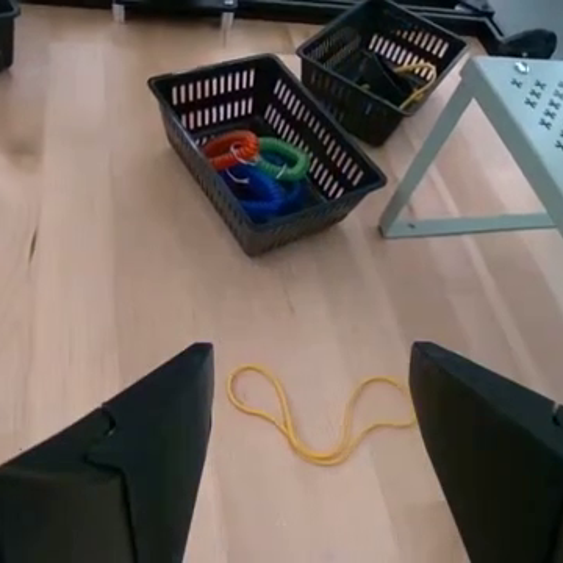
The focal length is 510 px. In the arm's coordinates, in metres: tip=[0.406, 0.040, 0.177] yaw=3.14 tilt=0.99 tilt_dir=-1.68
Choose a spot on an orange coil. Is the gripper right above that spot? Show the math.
Orange coil: at (232, 149)
Where the gripper would land: (230, 524)
Gap right in the image ≈ -0.014 m
Gap up in the image ≈ 0.244 m
Image right, in the arm's axes = (cos(yaw), sin(yaw)) = (cos(3.14), sin(3.14)) = (-1.000, 0.002)
Image up, in the arm's axes = (-sin(yaw), cos(yaw)) = (-0.002, -1.000)
Move = gap right × image right + gap up × image up = -0.014 × (-1.000, 0.002) + 0.244 × (-0.002, -1.000) = (0.014, -0.244) m
Goal = tip + move = (0.406, 0.040) + (0.014, -0.244) = (0.420, -0.204) m
Length of the move = √(0.014² + (-0.244)²) = 0.244 m
Lined up (within 0.02 m)? 0.244 ≥ 0.02, so no
